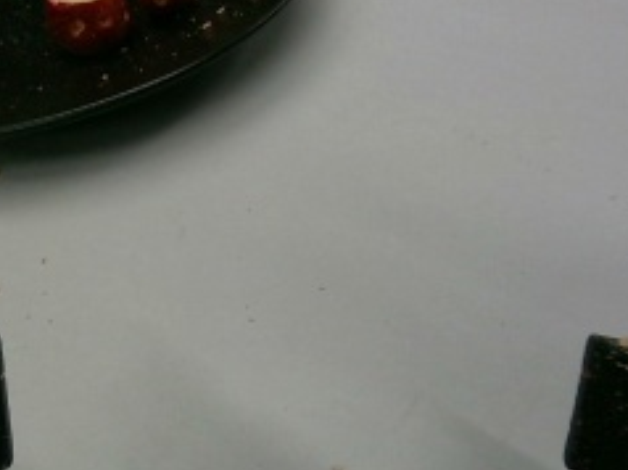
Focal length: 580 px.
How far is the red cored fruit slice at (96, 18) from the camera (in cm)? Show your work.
Real size ≈ 2.8 cm
Edges: (48, 18), (130, 18)
Size in the image = 130 - 48 = 82 px
Depth = focal length × real size / size in the image = 580 × 2.8 / 82 = 19.8 cm
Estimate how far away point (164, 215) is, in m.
0.168
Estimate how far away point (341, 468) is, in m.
0.116
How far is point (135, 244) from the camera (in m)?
0.162
